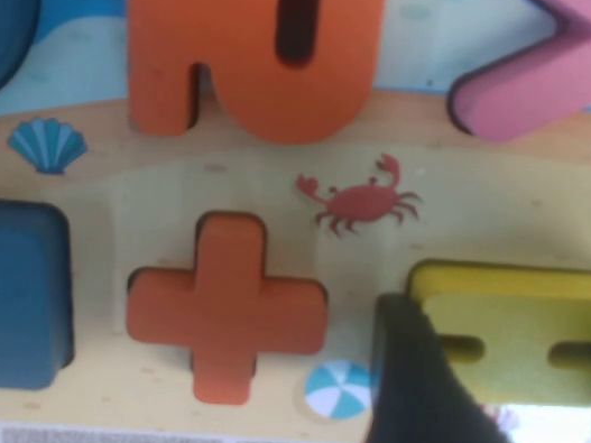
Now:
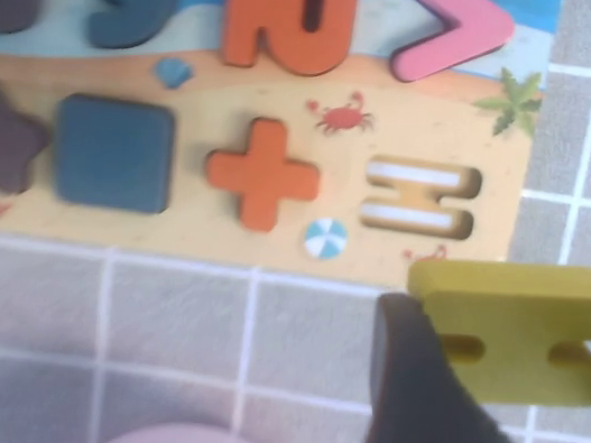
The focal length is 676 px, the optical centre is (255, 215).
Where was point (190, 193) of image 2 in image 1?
[106, 333]
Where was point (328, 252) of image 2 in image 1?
[345, 410]
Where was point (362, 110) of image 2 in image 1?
[398, 188]
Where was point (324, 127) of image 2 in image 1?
[330, 221]
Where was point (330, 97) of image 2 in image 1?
[338, 168]
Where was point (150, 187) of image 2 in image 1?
[32, 347]
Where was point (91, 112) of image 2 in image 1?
out of view
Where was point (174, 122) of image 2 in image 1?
[61, 232]
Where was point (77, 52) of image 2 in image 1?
out of view
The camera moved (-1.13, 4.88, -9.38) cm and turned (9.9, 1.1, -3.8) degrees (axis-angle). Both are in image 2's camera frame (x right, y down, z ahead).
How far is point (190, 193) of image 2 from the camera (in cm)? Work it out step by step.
Same point in image 1: (106, 333)
Lens distortion: small
Without the rotation = (106, 333) rotated by (-9.9, -1.1, 3.8) degrees = (73, 448)
Disparity in y = 448 - 193 = 255 px
Pixels from centre = 448 - 215 = 233 px
Depth = (focal length * move down - pixels from centre * move ahead) / disparity = (676 * 4.88 - 233 * (-9.38)) / 255 = (3298.88 - (-2185.54)) / 255 = 5484.42 / 255 = 21.5 cm
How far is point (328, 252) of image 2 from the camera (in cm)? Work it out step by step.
Same point in image 1: (345, 410)
Lens distortion: small
Without the rotation = (345, 410) rotated by (-9.9, -1.1, 3.8) degrees = (320, 550)
Disparity in y = 550 - 252 = 298 px
Pixels from centre = 550 - 215 = 335 px
Depth = (focal length * move down - pixels from centre * move ahead) / disparity = (676 * 4.88 - 335 * (-9.38)) / 298 = (3298.88 - (-3142.3)) / 298 = 6441.18 / 298 = 21.6 cm
